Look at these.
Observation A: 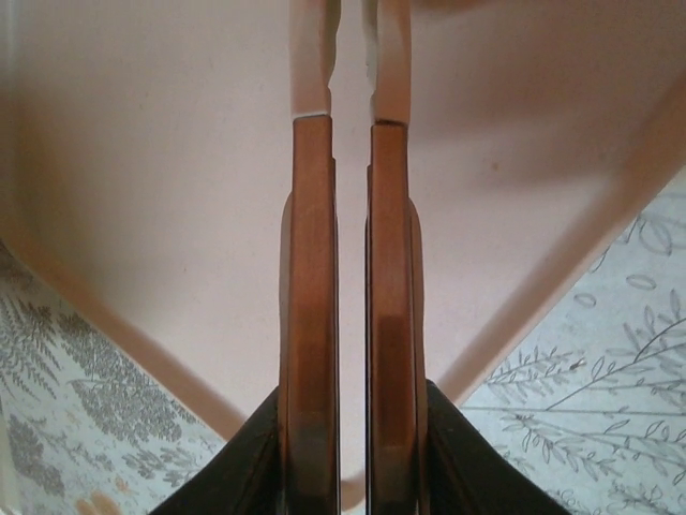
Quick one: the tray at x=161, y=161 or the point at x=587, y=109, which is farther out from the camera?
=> the tray at x=161, y=161
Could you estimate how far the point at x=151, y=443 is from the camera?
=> approximately 0.280 m
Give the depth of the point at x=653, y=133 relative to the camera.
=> approximately 0.107 m
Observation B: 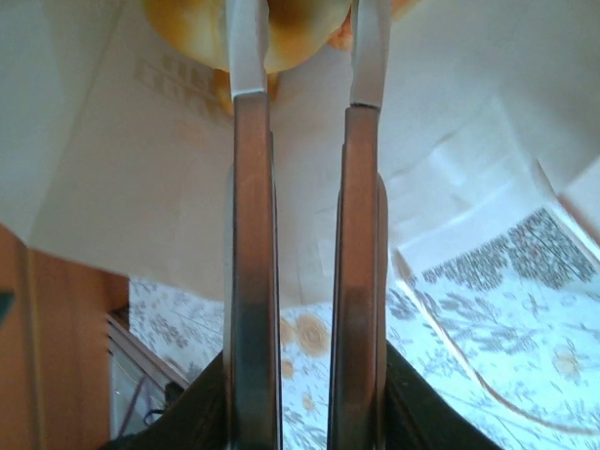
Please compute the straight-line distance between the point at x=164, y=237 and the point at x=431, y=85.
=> approximately 0.175 m
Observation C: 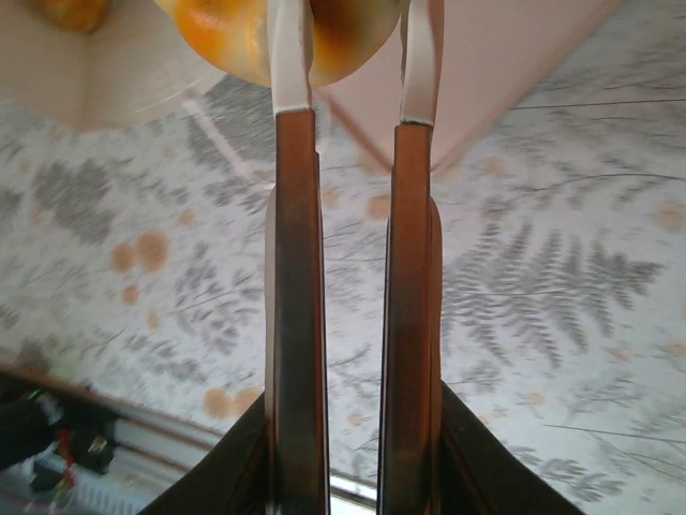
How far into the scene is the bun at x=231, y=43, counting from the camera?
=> approximately 0.118 m
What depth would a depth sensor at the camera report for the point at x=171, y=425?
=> approximately 0.404 m
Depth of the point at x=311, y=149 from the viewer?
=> approximately 0.076 m
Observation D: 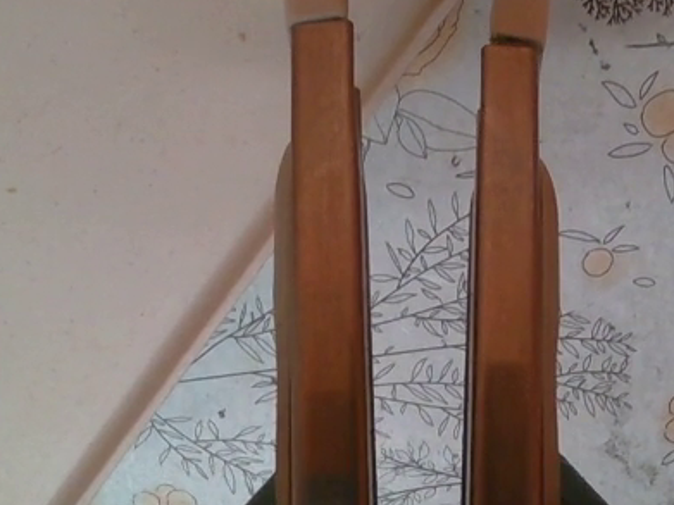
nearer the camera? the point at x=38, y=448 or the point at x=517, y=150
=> the point at x=517, y=150
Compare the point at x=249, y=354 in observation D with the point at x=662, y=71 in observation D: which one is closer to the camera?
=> the point at x=662, y=71 in observation D
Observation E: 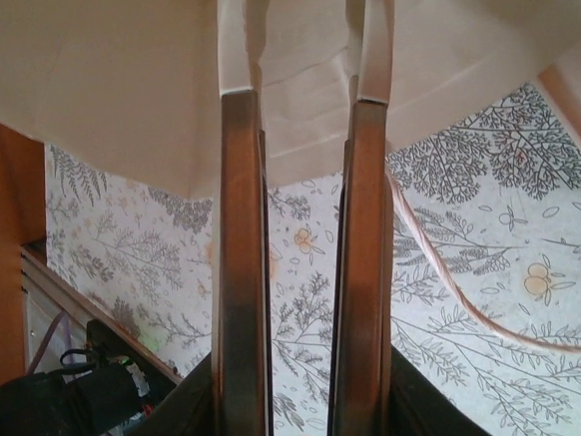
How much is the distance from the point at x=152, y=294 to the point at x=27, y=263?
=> approximately 0.322 m
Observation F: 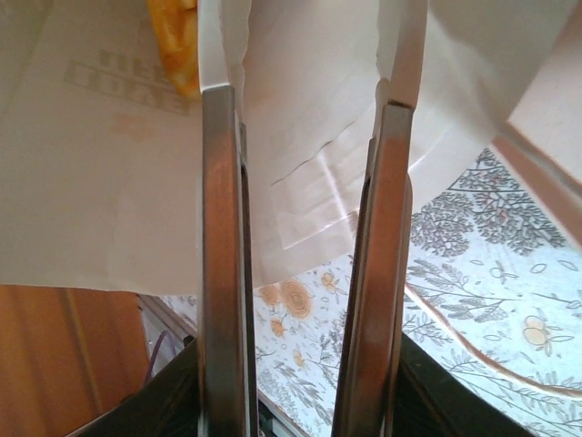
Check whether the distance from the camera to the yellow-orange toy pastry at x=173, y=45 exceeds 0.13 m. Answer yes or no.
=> yes
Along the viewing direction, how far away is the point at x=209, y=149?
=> approximately 0.081 m
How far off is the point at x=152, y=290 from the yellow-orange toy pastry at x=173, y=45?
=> approximately 0.145 m
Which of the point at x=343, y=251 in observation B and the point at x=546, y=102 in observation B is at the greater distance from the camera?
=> the point at x=546, y=102 in observation B
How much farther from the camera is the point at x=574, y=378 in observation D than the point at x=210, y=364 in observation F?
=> 0.114 m
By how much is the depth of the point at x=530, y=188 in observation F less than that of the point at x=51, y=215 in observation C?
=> 0.293 m
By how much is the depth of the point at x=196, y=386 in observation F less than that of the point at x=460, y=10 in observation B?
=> 0.143 m
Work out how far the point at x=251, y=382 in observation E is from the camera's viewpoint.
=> approximately 0.073 m
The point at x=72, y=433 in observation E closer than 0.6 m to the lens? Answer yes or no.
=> yes
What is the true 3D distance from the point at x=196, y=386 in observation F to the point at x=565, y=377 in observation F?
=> approximately 0.192 m
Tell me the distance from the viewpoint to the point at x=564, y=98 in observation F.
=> approximately 0.147 m
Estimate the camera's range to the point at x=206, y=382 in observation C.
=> approximately 0.388 m
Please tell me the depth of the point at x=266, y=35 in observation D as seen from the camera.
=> approximately 0.167 m
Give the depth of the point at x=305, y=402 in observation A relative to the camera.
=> approximately 0.070 m
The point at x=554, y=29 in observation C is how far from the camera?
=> approximately 0.265 m
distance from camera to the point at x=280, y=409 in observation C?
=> approximately 0.070 m
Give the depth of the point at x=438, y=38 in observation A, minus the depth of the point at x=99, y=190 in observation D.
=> -0.058 m
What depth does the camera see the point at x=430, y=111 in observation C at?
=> approximately 0.078 m
